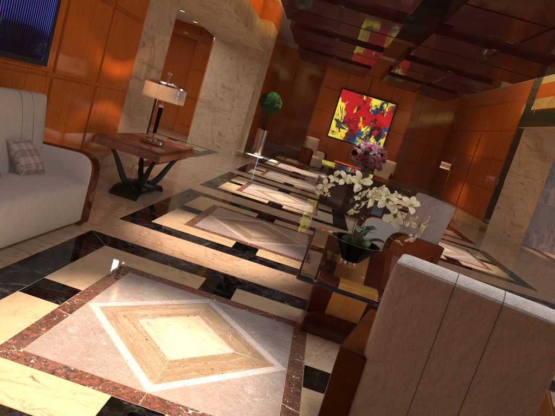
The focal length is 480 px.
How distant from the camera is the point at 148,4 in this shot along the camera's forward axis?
551 centimetres

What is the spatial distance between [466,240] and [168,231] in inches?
285

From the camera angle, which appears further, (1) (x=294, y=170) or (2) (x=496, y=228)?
(1) (x=294, y=170)

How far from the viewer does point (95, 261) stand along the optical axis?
3.25 m

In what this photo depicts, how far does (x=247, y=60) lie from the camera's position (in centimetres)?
1210

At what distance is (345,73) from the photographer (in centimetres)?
1646

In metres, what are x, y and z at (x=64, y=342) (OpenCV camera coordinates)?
(-1.00, 0.72, 2.25)

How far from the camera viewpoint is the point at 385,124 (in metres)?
16.5

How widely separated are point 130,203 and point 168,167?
36.5 inches

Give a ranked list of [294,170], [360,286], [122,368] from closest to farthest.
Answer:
[122,368]
[360,286]
[294,170]

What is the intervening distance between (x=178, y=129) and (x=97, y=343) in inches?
471

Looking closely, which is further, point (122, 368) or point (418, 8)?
point (418, 8)

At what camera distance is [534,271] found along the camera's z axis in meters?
8.44

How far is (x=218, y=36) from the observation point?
38.8 ft

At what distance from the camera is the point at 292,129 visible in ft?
62.5

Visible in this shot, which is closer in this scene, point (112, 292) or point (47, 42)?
point (112, 292)

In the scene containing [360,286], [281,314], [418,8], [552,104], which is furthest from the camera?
[552,104]

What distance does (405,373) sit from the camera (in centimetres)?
164

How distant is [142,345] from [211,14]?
7739mm

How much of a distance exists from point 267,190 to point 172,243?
14.6 feet

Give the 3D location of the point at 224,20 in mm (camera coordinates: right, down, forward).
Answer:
(-1012, -3218, 9198)

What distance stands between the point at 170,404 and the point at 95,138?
11.2 ft

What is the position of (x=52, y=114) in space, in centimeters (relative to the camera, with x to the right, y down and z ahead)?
(-201, -67, 429)
